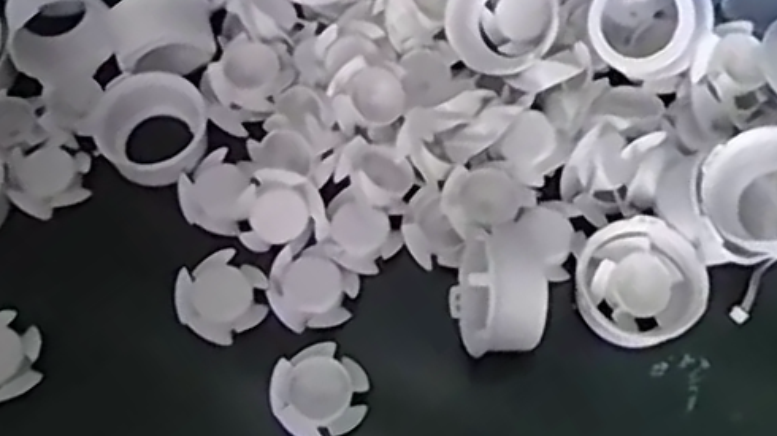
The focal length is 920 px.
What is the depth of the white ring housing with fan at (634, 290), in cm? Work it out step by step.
Edge pixels: (575, 282), (709, 282)
True span ≈ 6.0 cm
Span in the image = 709 - 575 = 134 px
Distance from the camera = focal length · true span / span in the image = 920 · 6.0 / 134 = 41.2 cm
